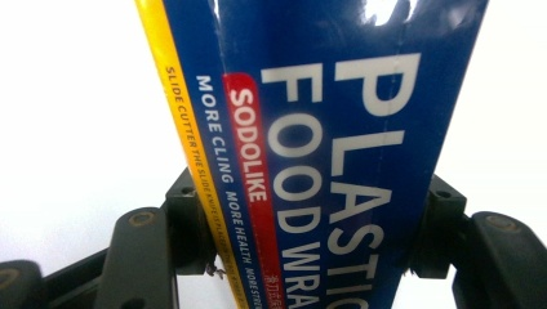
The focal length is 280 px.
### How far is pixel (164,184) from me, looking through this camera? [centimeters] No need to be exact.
20cm

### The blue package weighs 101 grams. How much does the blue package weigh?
The blue package weighs 101 grams.

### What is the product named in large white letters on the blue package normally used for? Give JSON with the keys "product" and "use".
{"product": "plastic food wrap", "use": "covering or wrapping food to keep it fresh"}

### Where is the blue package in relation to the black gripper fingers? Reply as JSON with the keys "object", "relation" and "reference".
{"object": "blue package", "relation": "between", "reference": "black gripper fingers"}

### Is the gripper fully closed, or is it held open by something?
The gripper is held partly open, with its fingers around a blue box.

